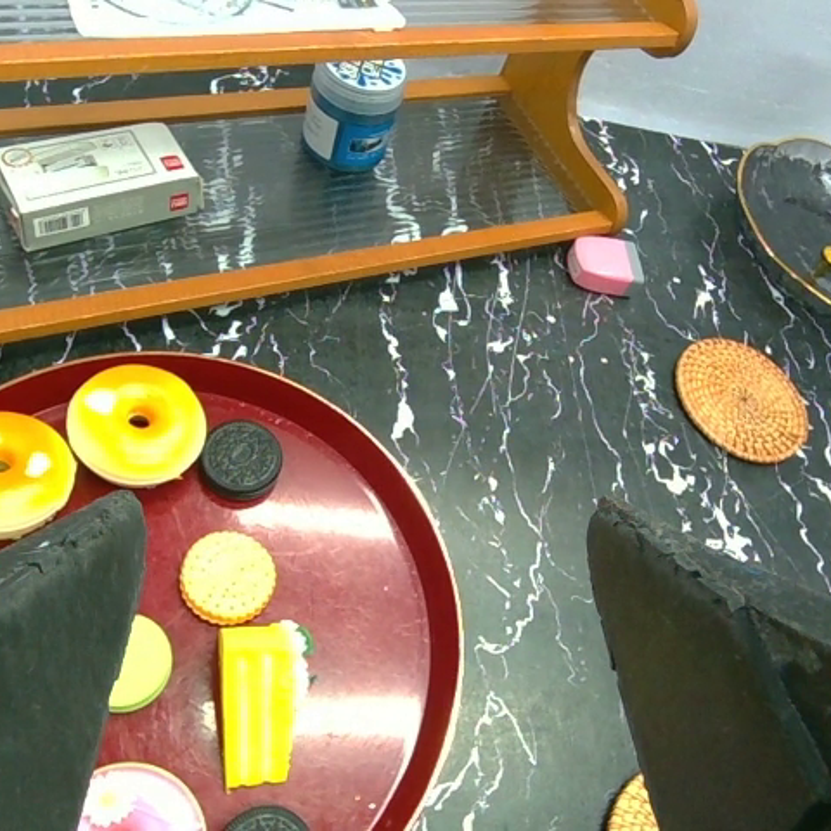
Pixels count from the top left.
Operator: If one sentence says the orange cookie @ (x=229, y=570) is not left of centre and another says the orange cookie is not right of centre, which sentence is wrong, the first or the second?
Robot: The first
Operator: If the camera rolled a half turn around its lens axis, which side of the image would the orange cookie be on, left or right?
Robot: Right
